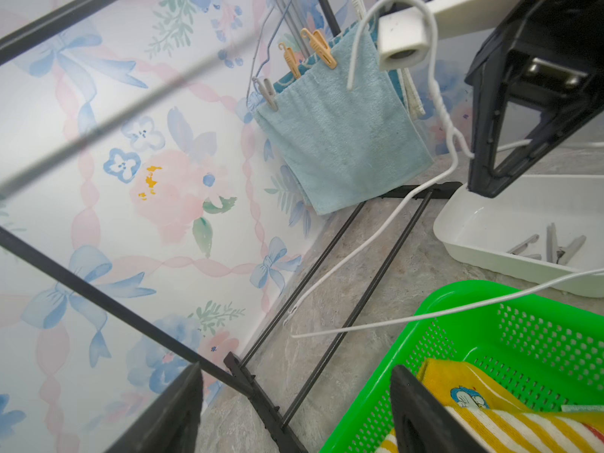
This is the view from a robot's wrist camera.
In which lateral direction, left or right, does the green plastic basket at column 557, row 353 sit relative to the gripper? From what I can see, right.
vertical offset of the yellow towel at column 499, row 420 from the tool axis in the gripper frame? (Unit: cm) Move the gripper 16.4 centimetres down.
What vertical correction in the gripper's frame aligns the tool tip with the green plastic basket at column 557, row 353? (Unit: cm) Move the gripper 14.8 centimetres down.
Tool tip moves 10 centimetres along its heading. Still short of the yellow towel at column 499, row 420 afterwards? no
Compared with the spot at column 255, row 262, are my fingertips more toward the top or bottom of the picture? The fingertips are closer to the bottom edge than the spot at column 255, row 262.
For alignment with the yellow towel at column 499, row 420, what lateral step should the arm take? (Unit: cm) Close to 18.3 centimetres right.
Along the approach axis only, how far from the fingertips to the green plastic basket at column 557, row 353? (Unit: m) About 0.128 metres.
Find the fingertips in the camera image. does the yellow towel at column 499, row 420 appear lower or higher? The yellow towel at column 499, row 420 is lower in the camera image.
